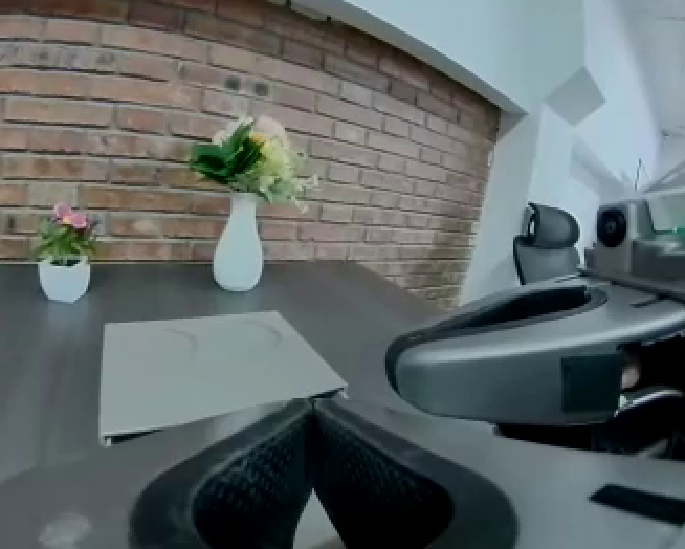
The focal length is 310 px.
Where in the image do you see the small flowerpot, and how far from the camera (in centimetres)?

(61, 275), 39.9 cm

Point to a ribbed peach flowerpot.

This image doesn't seem to have a ribbed peach flowerpot in it.

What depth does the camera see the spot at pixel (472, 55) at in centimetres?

It's about 85.1 cm away.

